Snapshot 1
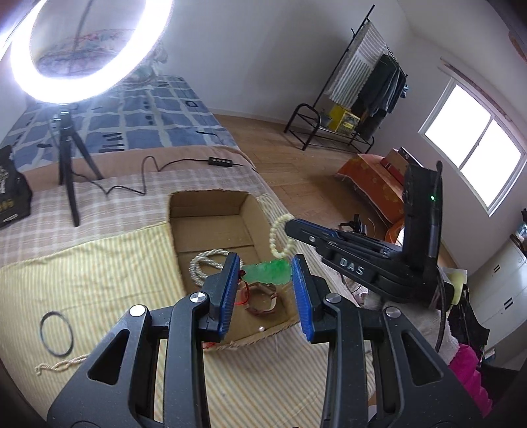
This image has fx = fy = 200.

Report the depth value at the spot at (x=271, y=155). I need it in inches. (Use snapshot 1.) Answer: 58.0 in
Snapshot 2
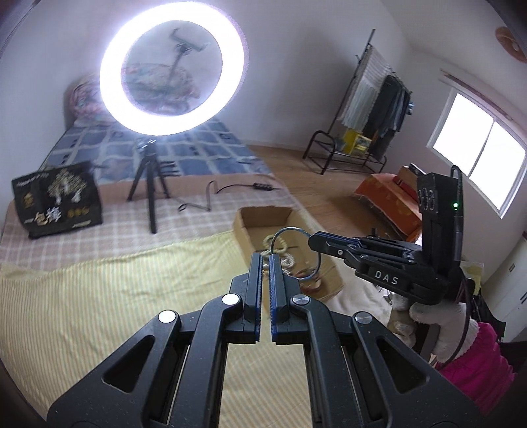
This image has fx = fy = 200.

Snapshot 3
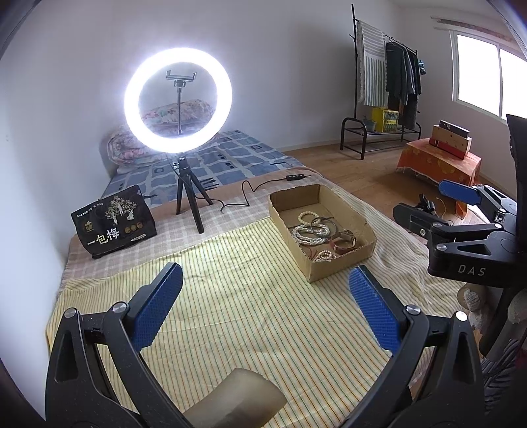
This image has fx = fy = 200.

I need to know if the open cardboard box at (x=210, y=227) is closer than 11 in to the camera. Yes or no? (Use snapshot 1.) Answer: no
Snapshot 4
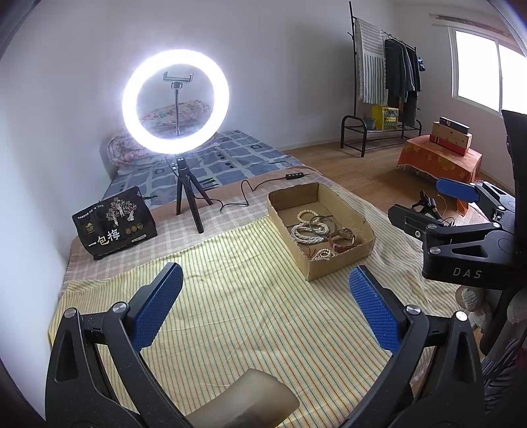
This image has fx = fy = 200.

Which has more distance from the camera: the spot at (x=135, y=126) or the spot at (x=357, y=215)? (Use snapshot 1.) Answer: the spot at (x=357, y=215)
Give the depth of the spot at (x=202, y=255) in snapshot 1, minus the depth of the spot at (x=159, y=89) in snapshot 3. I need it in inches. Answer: -34.7 in
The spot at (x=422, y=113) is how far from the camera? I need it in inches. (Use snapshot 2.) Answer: 87.5 in
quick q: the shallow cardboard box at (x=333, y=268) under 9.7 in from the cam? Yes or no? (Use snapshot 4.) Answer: no
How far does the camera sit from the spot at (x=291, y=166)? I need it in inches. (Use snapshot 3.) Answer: 35.2 in
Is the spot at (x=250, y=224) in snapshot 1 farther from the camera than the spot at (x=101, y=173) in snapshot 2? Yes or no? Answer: no
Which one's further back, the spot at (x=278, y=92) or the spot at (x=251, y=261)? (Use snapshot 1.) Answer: the spot at (x=278, y=92)
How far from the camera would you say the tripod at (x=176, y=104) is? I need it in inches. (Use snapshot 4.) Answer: 15.8 in
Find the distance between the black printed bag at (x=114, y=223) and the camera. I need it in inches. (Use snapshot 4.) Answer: 17.5 in
